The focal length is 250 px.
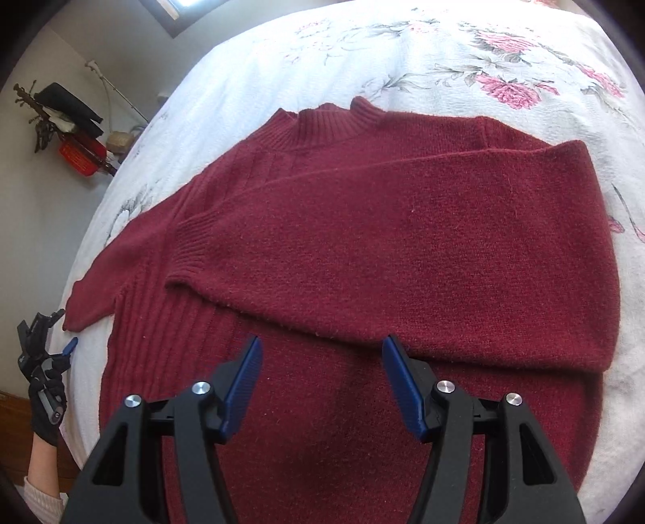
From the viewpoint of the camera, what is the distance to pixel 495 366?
0.319 feet

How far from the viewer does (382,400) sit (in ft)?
0.377

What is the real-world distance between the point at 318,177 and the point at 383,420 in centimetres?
17.3

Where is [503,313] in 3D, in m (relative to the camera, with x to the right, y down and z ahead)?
(0.093, 0.020, 0.102)

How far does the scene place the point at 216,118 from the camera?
1.261 feet

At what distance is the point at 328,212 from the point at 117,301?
0.269 m

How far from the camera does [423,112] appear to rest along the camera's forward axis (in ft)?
0.641

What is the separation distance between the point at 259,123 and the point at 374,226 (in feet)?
0.879

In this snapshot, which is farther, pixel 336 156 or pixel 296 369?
pixel 336 156

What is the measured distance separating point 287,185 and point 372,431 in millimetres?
184

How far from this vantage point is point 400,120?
184mm

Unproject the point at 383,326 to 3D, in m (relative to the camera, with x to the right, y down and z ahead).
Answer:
(0.031, 0.027, 0.123)

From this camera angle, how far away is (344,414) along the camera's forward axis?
0.384ft

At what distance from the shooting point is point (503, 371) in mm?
95

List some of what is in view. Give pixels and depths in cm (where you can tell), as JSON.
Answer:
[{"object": "bed", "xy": [443, 53]}, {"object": "red sweater", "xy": [363, 250], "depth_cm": 14.8}]

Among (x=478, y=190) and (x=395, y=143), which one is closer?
(x=478, y=190)

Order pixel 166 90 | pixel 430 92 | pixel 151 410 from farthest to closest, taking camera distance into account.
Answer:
1. pixel 166 90
2. pixel 430 92
3. pixel 151 410

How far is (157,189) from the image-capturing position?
0.339 meters
